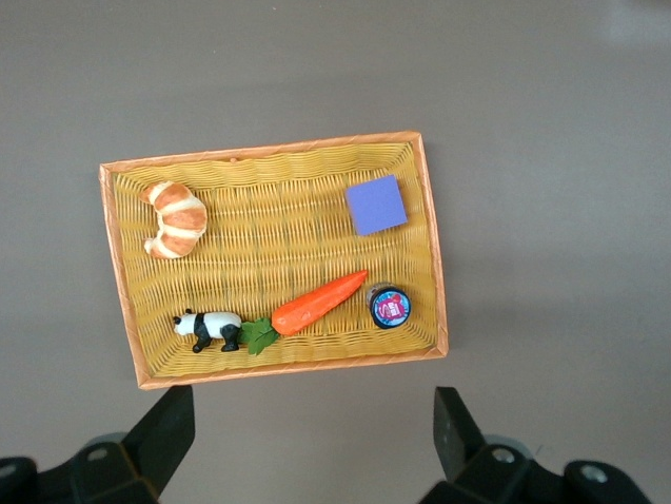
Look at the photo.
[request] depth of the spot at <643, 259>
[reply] about 57.3 cm
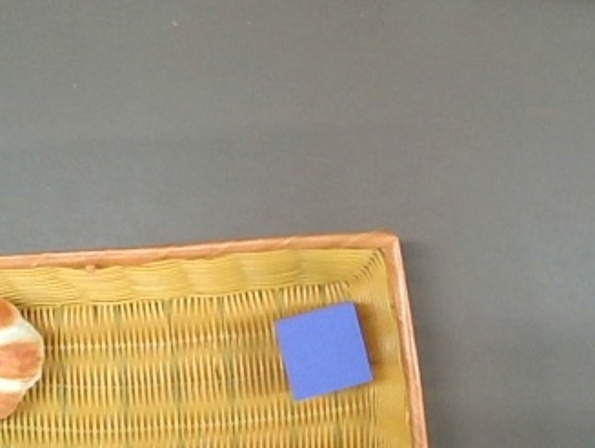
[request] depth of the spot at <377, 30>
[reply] about 61.6 cm
